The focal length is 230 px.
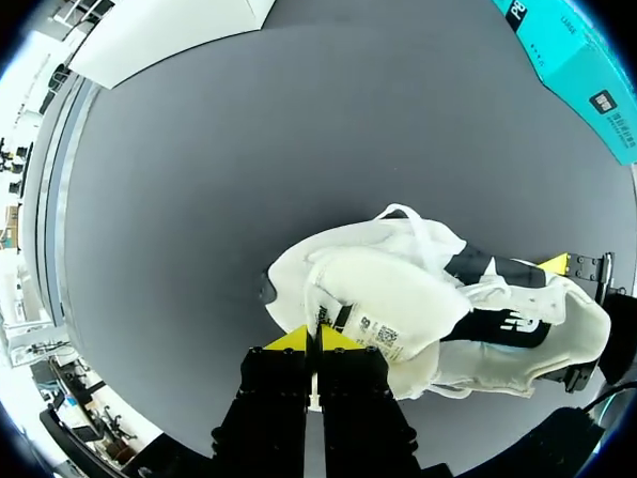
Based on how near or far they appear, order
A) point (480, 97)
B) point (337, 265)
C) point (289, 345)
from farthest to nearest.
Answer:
1. point (480, 97)
2. point (337, 265)
3. point (289, 345)

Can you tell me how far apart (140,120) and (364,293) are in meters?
0.359

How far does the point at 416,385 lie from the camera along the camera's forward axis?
0.102 meters

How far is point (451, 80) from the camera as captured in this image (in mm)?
164

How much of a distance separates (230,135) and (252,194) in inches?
2.73

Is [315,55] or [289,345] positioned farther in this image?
[315,55]

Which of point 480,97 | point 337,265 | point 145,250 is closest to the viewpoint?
point 337,265

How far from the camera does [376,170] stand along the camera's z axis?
0.587ft

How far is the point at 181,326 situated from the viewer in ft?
0.688

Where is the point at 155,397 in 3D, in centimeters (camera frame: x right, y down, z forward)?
(-27.0, 26.4, 23.0)

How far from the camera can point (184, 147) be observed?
20.3cm

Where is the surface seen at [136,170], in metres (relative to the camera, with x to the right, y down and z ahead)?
(-0.239, -0.090, 0.215)

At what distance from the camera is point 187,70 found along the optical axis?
20.4cm

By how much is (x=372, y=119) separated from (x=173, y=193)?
215mm

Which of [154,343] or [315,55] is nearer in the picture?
[315,55]

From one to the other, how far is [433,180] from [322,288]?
136mm

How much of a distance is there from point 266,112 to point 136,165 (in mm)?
194

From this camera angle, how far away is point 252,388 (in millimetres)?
67

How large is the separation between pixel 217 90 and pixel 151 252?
20.4 centimetres

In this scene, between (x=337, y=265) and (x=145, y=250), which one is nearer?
(x=337, y=265)

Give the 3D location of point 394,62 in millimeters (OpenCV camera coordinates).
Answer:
(80, -184, 172)

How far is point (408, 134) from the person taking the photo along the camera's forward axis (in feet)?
0.572

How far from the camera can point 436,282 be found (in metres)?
0.101
